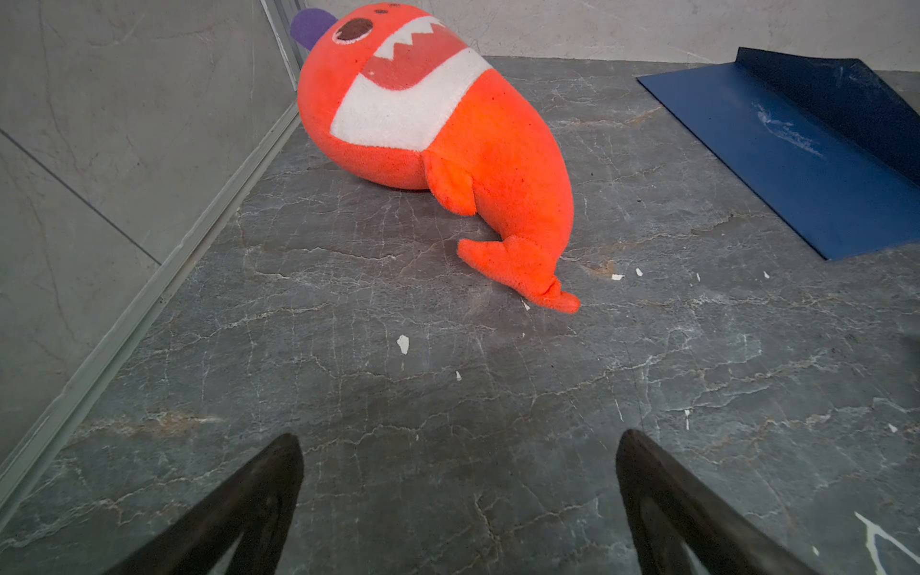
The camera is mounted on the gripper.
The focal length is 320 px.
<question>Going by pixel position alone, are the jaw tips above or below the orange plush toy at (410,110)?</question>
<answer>below</answer>
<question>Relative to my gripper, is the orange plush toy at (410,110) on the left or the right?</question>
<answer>left</answer>
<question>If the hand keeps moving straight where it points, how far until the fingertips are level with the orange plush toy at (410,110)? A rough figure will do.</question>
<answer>0.13 metres</answer>
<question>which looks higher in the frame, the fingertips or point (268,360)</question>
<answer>point (268,360)</answer>
